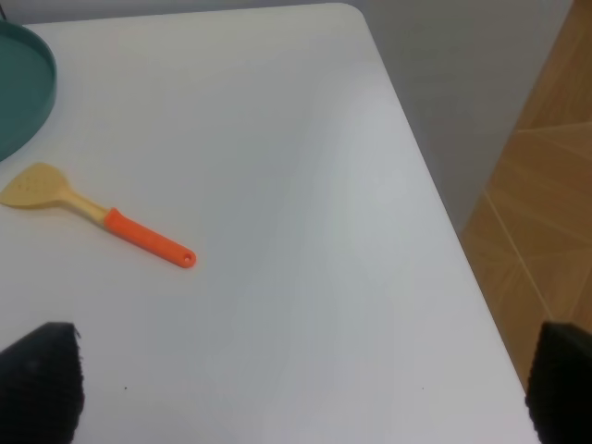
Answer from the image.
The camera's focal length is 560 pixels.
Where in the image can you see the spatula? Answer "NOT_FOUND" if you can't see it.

(x=103, y=221)

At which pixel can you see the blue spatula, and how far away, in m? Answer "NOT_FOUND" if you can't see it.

NOT_FOUND

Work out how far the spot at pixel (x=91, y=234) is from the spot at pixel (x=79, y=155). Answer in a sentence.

In the real scene, the spot at pixel (x=91, y=234) and the spot at pixel (x=79, y=155) are separated by 0.094 m, point to point.

